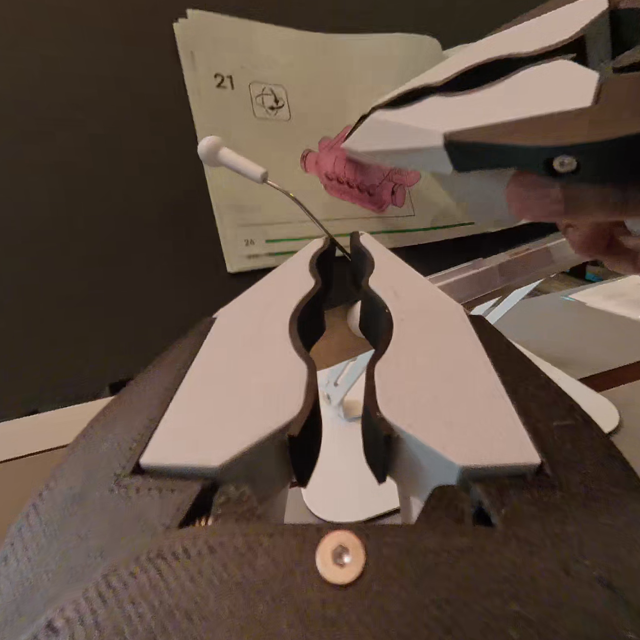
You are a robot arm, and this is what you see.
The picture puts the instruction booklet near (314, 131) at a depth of 16.6 centimetres.
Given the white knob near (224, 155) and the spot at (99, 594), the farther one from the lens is the white knob near (224, 155).
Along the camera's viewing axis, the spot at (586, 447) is 6.7 centimetres out.
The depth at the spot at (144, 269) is 13.9 centimetres.
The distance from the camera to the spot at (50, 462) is 34.1 centimetres.
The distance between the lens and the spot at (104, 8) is 14.0 centimetres.
